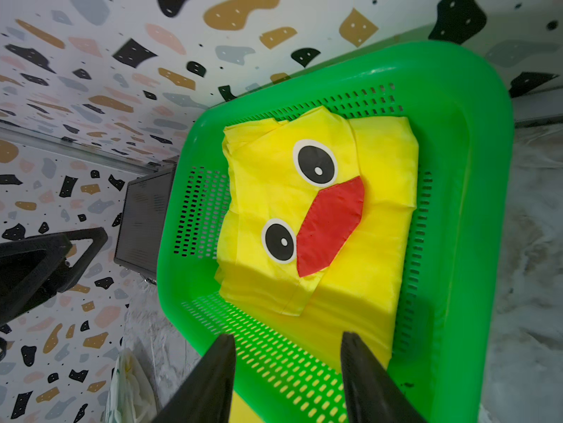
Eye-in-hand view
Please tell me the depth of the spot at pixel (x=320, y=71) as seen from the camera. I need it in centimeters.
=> about 20.1 cm
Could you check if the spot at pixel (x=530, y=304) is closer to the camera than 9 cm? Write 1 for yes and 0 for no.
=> 0
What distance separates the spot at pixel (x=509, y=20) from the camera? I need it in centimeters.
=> about 14.5 cm
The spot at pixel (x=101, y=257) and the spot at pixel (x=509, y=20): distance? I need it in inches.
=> about 34.5 in
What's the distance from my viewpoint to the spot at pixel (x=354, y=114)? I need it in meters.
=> about 0.216 m
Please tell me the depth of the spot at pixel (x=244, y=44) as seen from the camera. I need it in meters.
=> about 0.212 m
